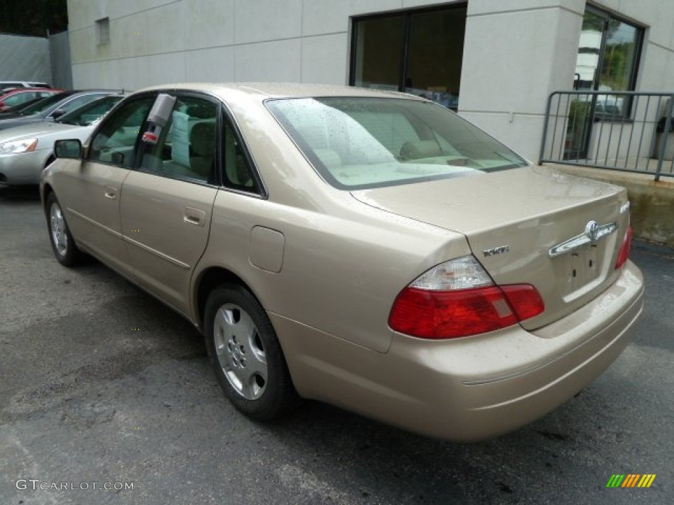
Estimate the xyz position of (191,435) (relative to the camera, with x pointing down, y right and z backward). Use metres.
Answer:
(0.87, -0.69, -2.62)

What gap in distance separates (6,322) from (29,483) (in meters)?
1.92

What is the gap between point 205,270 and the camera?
2.77 metres

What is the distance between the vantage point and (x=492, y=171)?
286 cm

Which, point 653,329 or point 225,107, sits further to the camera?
point 653,329

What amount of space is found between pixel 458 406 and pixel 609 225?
48.4 inches

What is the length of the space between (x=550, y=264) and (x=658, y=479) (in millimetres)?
1129

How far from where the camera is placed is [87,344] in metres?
3.54

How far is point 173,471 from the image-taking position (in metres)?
2.36

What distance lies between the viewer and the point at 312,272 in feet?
7.07

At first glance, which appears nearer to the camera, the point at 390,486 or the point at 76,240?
the point at 390,486

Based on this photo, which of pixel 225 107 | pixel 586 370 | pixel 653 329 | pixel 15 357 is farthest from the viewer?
pixel 653 329

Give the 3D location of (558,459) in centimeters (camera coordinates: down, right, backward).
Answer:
(94, 101, -252)

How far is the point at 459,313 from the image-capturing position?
1.88m

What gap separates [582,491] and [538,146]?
5530mm

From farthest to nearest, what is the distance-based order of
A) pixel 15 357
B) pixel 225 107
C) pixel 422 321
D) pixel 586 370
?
pixel 15 357, pixel 225 107, pixel 586 370, pixel 422 321

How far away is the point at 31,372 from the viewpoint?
3.16 metres

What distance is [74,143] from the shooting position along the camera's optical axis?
4301 mm

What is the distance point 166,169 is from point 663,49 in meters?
9.68

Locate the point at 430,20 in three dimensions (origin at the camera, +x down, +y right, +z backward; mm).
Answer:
(-3540, 1421, -8430)

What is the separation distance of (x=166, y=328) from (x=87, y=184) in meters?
1.23

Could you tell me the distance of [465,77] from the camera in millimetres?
7625

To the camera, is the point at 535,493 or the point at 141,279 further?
the point at 141,279
